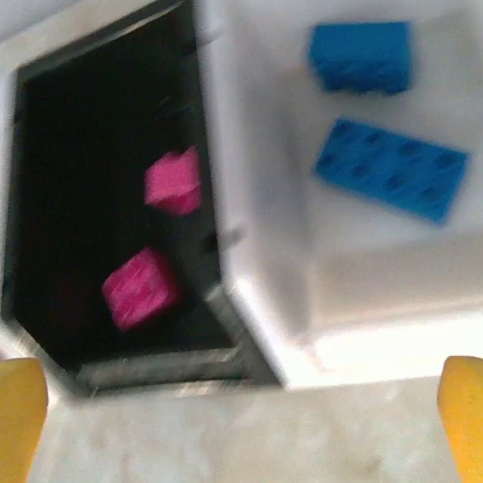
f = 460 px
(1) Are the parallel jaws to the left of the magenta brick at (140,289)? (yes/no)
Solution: no
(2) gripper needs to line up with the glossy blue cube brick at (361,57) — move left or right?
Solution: right
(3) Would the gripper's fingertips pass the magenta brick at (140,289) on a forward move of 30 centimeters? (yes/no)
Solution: yes
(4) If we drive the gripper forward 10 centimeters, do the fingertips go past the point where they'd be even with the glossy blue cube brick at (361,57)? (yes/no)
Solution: no
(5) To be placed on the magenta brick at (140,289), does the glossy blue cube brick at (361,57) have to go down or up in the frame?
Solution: down
